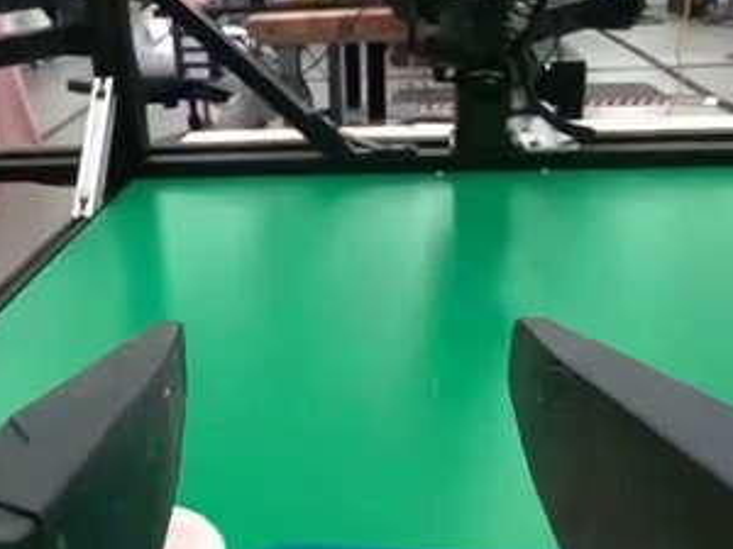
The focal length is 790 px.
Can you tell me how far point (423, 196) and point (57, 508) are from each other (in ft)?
2.155

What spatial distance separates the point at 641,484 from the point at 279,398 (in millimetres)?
357

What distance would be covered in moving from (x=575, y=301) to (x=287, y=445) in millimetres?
226

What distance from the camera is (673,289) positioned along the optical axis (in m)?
0.541

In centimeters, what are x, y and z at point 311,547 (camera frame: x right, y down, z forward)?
(-1.8, 8.7, 25.7)

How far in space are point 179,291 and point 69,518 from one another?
49.6 centimetres

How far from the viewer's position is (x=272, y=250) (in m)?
0.609

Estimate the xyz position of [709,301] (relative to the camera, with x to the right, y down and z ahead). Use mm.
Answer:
(211, 16, 526)

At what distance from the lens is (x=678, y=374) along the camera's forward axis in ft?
1.484

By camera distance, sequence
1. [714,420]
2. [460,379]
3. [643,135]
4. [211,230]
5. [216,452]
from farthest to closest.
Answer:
[643,135] → [211,230] → [460,379] → [216,452] → [714,420]

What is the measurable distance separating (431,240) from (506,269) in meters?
0.072

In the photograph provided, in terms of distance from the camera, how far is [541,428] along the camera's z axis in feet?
0.346

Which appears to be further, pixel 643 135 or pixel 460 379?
pixel 643 135

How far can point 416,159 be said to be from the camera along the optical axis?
31.03 inches

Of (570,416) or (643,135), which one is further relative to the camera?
(643,135)

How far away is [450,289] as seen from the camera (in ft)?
1.797

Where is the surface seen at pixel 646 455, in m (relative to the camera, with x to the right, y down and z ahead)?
(0.027, 0.018, 0.084)

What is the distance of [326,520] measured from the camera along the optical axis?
34.9 centimetres

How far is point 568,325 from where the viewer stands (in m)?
0.500

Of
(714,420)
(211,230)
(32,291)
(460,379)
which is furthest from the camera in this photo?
(211,230)

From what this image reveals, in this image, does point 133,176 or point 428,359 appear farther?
point 133,176

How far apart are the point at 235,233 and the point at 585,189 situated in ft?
1.011

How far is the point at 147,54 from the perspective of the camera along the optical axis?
0.829 m
